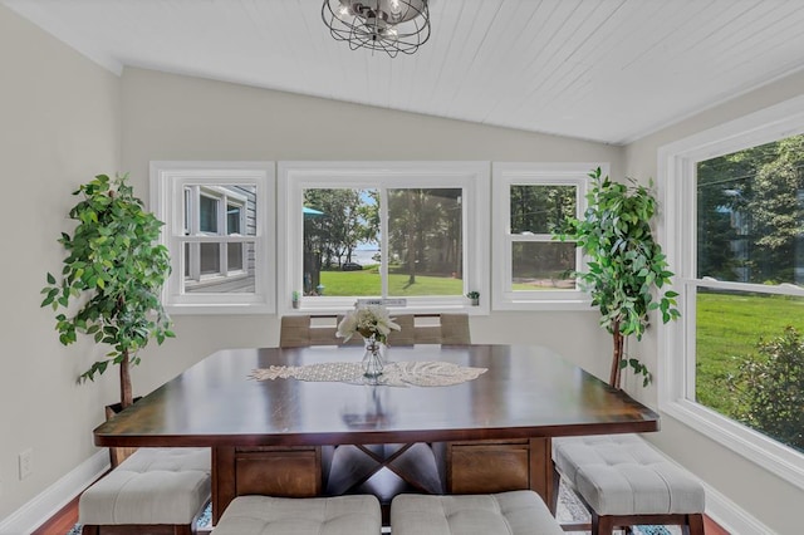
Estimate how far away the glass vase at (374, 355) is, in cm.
198.9
